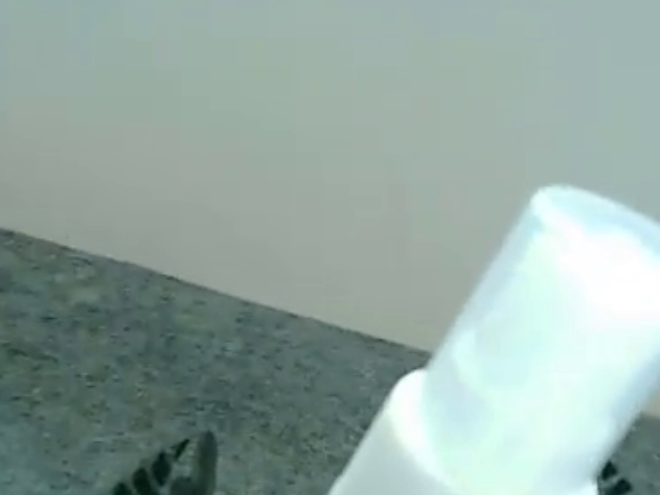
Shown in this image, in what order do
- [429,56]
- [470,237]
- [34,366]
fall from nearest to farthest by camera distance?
[34,366]
[429,56]
[470,237]

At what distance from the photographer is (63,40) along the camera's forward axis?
0.28 m

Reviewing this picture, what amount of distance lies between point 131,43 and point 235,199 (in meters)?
0.07

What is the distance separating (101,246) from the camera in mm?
317

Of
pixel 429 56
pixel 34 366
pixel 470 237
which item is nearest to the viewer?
pixel 34 366

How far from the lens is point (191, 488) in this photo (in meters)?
0.11

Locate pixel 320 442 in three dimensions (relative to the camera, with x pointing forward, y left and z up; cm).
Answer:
(25.7, 0.3, -6.3)

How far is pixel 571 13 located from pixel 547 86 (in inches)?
0.93

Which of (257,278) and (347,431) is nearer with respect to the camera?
(347,431)

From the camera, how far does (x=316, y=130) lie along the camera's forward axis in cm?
29.1

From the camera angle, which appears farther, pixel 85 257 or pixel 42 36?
pixel 85 257

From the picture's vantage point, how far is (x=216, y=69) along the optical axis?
285 millimetres

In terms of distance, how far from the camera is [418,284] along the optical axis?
12.29 inches

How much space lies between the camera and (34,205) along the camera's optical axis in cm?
31.1

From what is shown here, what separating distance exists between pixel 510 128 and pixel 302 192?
0.08 meters

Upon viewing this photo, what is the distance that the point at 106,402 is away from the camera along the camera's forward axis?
0.24 m

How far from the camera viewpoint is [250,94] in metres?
0.29

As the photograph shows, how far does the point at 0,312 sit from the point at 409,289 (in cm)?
14.9

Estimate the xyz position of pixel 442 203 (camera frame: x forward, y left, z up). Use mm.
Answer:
(298, -41, 16)

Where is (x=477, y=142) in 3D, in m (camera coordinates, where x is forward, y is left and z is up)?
(0.288, -0.051, 0.036)

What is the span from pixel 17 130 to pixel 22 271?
0.05 m

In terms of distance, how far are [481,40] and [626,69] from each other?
0.05m

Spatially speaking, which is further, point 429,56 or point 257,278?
point 257,278
